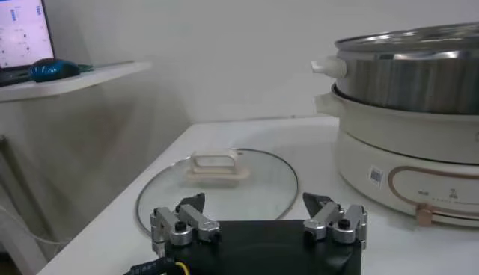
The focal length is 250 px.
What is the length of the handle located at (330,67) at its widest or tallest, whichever is longer?
=> 4.8 centimetres
What's the depth to the handle located at (330,67)?
=> 35.1 centimetres
